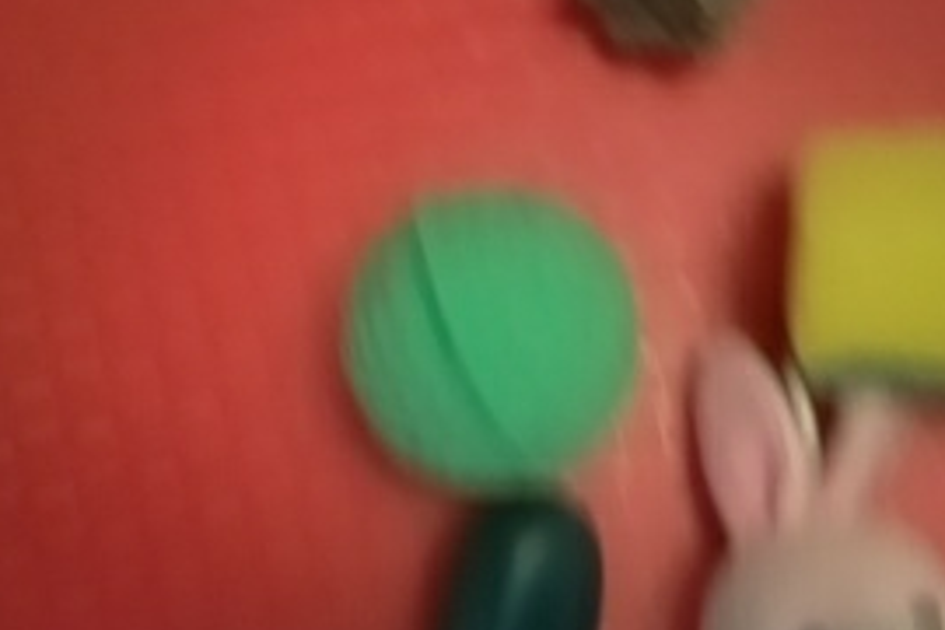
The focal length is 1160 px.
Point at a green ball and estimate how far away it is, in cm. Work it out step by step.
Location: (488, 320)
Edge pixels: (490, 194), (490, 488)
Size in pixels = 488 − 194 = 294 px
Actual size ≈ 4.2 cm
Depth = focal length × actual size ÷ size in pixels = 1160 × 4.2 ÷ 294 = 16.6 cm
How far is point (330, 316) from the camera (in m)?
0.18
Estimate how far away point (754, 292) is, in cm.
18.4
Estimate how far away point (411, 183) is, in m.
0.18
